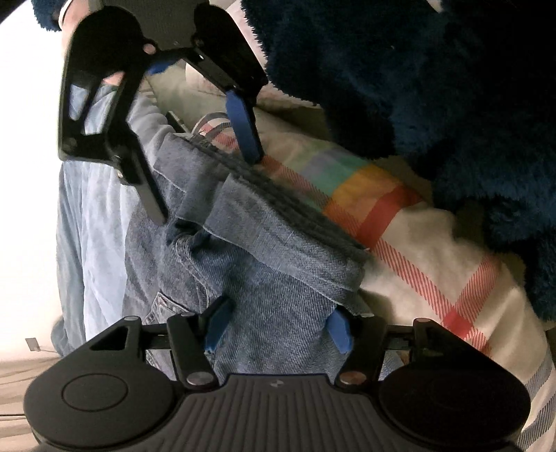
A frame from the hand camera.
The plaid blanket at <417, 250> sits 11.8 centimeters from the camera.
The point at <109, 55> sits 7.4 centimeters from the camera.
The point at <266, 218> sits 13.0 centimeters from the camera.
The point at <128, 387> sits 4.9 centimeters from the camera.
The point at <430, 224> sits 12.1 centimeters from the camera.
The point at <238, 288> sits 14.3 centimeters from the camera.
